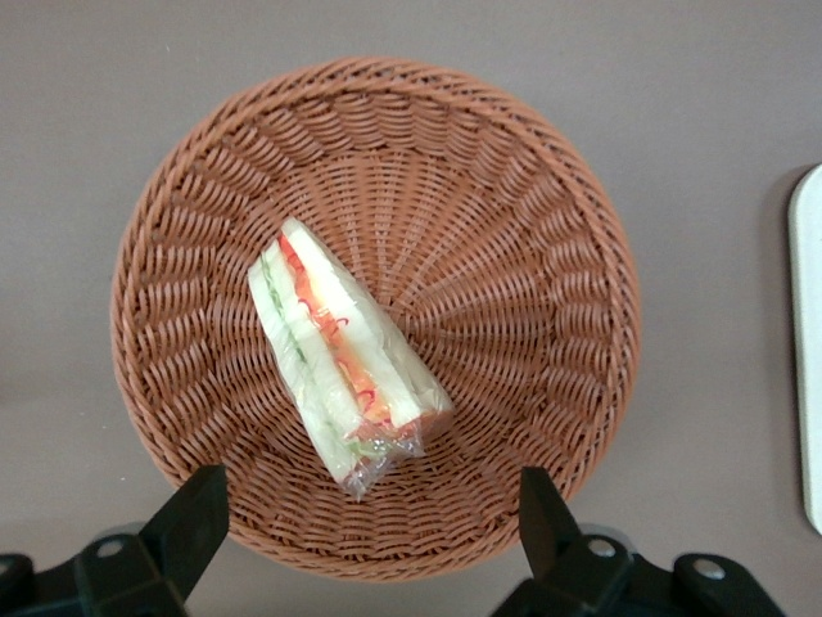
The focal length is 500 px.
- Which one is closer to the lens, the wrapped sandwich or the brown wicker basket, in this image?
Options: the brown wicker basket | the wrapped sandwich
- the wrapped sandwich
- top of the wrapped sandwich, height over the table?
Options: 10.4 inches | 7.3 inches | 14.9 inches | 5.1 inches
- 5.1 inches
